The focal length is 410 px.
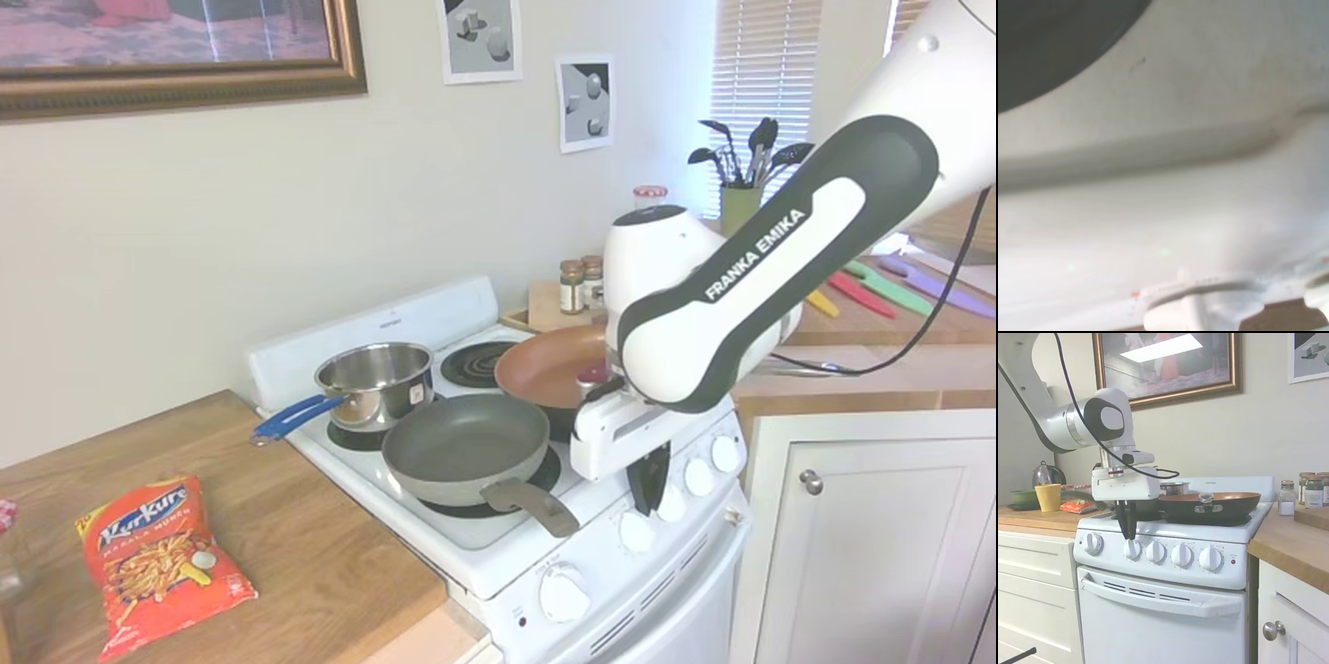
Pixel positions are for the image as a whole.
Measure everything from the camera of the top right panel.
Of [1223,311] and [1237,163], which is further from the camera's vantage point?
[1223,311]

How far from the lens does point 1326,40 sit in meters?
0.138

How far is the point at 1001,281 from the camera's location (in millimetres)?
117

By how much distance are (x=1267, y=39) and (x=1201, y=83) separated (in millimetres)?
26

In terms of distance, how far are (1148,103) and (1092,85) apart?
18 millimetres

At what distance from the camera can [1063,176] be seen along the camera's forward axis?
121mm

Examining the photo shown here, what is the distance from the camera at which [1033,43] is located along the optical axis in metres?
0.123

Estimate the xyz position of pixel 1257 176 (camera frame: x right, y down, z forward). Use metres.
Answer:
(0.027, 0.003, 0.120)

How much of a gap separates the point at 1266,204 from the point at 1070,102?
6.6 centimetres

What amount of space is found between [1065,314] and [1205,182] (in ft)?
0.261

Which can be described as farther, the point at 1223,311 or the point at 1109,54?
the point at 1223,311

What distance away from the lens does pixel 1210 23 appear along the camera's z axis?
13.4 centimetres

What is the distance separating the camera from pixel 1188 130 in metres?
0.131

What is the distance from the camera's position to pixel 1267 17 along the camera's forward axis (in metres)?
0.136

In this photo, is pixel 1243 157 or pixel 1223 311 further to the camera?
pixel 1223 311

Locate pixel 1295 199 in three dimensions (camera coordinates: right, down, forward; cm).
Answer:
(3.8, 1.0, 12.2)

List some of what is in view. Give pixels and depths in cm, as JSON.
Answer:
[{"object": "knob", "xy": [1198, 316], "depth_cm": 15.0}]

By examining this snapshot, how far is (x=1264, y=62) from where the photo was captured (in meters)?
0.135
